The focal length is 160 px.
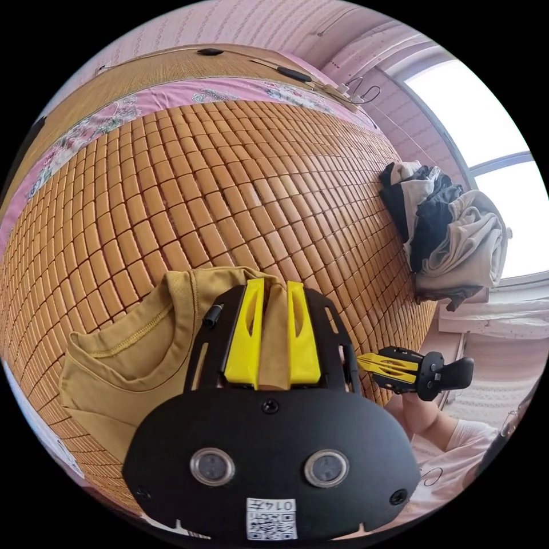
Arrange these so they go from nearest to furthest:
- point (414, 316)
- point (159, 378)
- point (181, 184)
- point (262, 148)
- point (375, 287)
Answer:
point (159, 378), point (181, 184), point (262, 148), point (375, 287), point (414, 316)

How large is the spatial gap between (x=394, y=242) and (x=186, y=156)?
1.756 ft

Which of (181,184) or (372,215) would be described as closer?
(181,184)

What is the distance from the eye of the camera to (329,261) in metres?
0.272

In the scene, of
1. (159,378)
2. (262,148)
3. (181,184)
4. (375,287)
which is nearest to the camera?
(159,378)

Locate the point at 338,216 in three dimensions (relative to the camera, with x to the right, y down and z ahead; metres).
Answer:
(0.126, -0.128, 0.298)

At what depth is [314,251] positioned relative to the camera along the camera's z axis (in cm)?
26.2

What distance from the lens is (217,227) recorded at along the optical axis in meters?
0.200

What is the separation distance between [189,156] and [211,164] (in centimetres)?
4.1

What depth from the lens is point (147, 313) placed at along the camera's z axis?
0.502 feet

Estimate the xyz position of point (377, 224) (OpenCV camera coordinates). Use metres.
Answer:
(0.264, -0.146, 0.361)

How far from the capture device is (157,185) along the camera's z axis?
6.49 inches

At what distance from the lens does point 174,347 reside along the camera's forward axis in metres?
0.159

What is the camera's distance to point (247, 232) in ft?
0.710

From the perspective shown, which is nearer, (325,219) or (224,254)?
(224,254)

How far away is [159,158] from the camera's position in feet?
0.540

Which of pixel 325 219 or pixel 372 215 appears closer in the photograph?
pixel 325 219

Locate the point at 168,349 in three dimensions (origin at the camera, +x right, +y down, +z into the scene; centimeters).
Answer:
(-12.9, 8.4, 15.6)

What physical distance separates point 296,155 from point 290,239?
0.195 m

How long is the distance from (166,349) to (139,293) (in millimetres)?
76

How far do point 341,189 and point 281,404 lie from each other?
0.400 m

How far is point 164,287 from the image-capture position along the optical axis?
15.8cm

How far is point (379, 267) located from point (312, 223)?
213mm
